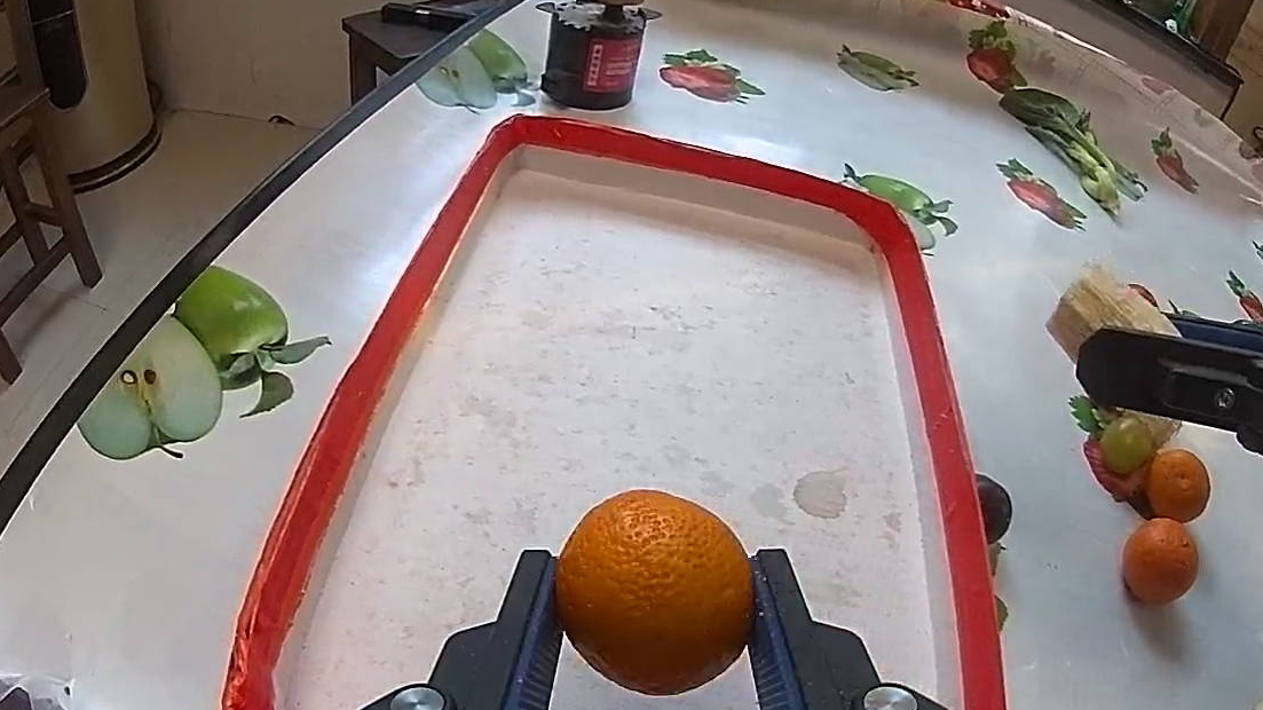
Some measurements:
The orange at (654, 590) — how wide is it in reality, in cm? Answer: 3.2 centimeters
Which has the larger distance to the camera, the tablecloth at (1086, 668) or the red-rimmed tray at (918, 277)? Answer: the red-rimmed tray
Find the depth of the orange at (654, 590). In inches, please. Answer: 4.1 inches
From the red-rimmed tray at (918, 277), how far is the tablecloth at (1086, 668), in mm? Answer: 186 millimeters
